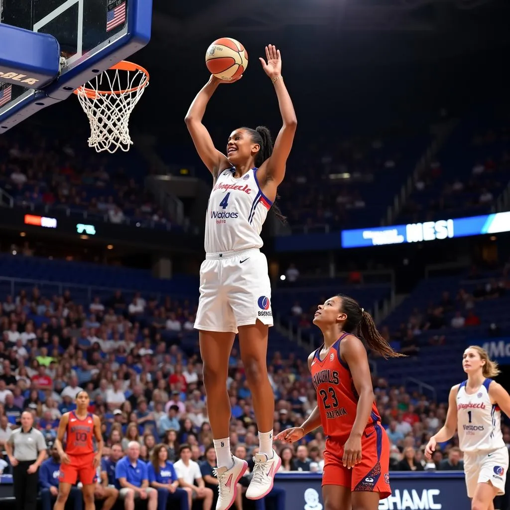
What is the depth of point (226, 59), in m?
5.56
